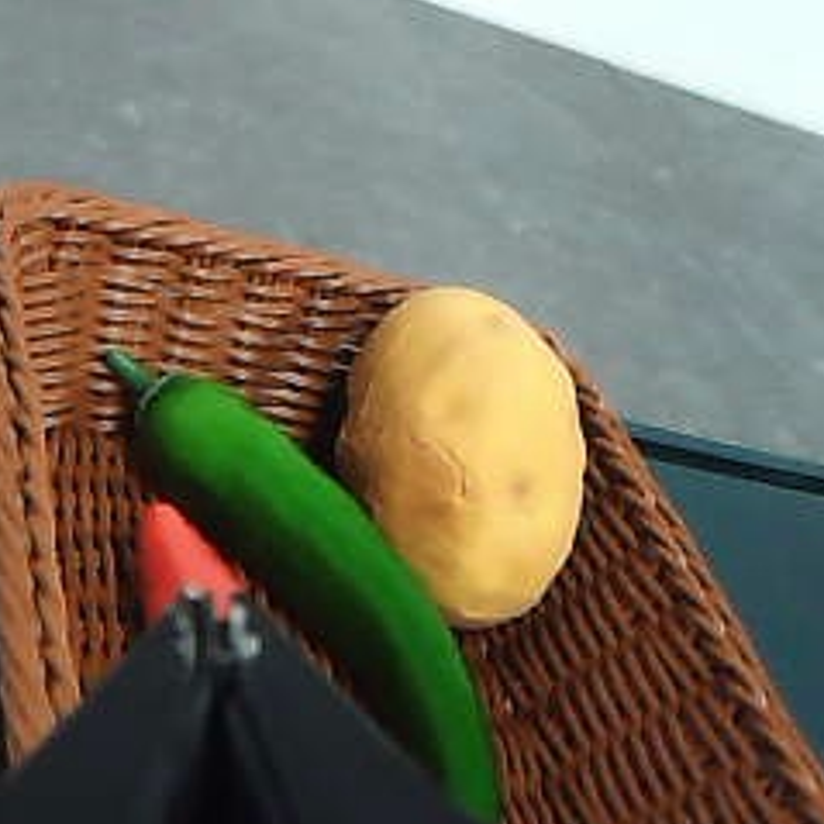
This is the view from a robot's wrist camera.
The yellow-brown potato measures 66 mm across.
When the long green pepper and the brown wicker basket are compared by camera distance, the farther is the long green pepper.
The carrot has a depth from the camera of 360 mm.
